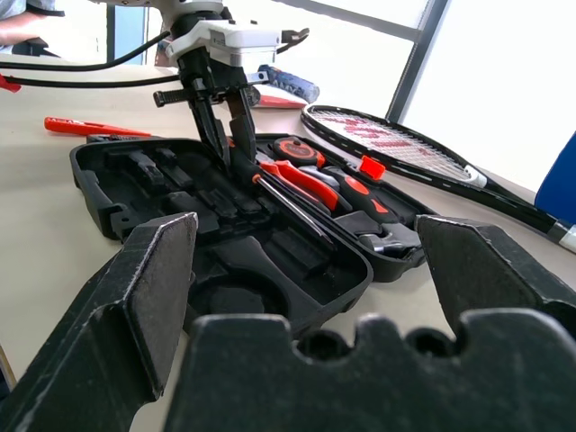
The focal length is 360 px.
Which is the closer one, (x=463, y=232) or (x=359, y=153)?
(x=463, y=232)

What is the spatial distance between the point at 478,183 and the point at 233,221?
396 mm

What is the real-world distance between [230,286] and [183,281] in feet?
0.447

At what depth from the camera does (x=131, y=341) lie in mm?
61

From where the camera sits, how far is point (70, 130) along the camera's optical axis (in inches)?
14.04

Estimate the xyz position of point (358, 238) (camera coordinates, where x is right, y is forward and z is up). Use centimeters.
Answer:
(6.0, 28.4, -2.0)

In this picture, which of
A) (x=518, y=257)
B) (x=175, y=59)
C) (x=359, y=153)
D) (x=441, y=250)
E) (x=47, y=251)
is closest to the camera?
(x=518, y=257)

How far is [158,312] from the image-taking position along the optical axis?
6.9 cm

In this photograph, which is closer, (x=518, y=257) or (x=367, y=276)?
(x=518, y=257)

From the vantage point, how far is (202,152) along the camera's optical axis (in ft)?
1.141

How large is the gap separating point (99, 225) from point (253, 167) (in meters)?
0.136

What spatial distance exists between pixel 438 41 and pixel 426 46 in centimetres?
2.7

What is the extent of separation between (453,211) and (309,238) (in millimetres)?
239

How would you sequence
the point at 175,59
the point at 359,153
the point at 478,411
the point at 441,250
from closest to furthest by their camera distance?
the point at 478,411
the point at 441,250
the point at 175,59
the point at 359,153

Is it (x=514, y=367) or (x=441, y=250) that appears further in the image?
(x=441, y=250)

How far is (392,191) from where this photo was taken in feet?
1.265

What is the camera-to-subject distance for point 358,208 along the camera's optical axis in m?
0.340

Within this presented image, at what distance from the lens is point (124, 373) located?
62 mm

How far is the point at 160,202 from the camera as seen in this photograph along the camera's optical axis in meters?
0.276

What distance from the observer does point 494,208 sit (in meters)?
0.452

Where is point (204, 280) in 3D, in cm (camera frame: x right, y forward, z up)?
(-4.8, 21.6, -4.0)

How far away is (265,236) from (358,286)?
0.083 metres

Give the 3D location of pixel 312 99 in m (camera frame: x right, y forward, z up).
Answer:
(0.062, 0.761, 0.246)
